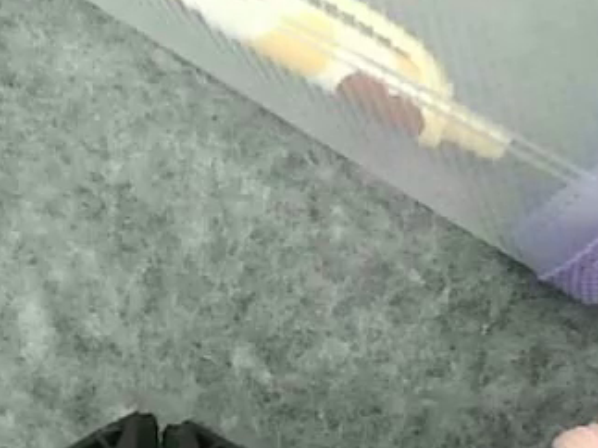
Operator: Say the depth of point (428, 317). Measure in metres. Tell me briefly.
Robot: In camera coordinates, point (428, 317) has a depth of 0.140 meters.
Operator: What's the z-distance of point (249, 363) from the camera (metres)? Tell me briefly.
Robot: Seen from the camera, point (249, 363) lies at a depth of 0.136 meters.
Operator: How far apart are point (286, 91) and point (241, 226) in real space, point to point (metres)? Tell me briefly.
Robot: A string stretched from point (286, 91) to point (241, 226) would measure 0.025 meters.
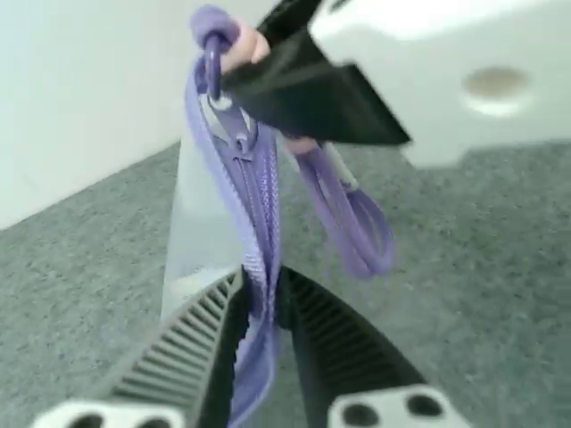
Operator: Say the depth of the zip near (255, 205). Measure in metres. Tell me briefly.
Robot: In camera coordinates, the zip near (255, 205) has a depth of 0.127 meters.
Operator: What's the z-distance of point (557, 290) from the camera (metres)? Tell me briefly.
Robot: Seen from the camera, point (557, 290) lies at a depth of 0.289 meters.
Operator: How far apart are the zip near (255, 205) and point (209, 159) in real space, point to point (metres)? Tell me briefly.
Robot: A string stretched from the zip near (255, 205) to point (209, 159) would measure 0.021 meters.
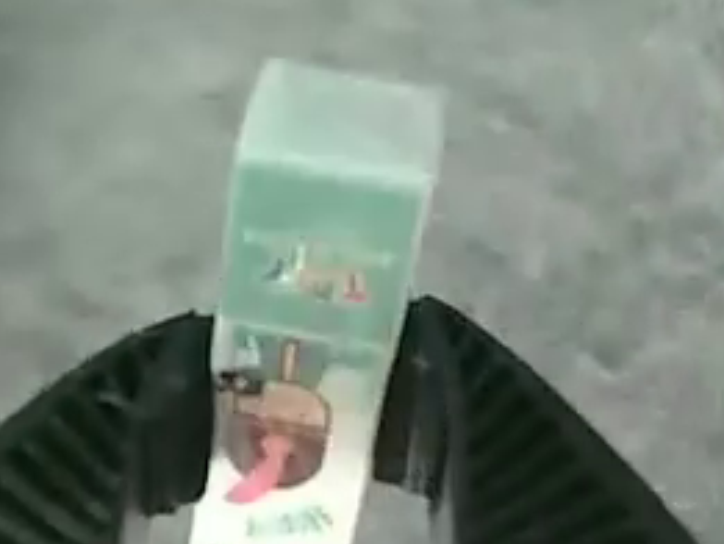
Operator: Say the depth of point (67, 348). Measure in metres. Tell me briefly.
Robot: In camera coordinates, point (67, 348) has a depth of 0.257 meters.
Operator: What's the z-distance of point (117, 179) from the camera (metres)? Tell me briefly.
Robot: Seen from the camera, point (117, 179) lies at a depth of 0.243 meters.
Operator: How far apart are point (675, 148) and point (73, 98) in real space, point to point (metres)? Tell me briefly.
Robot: A string stretched from point (675, 148) to point (73, 98) would measure 0.114 meters.
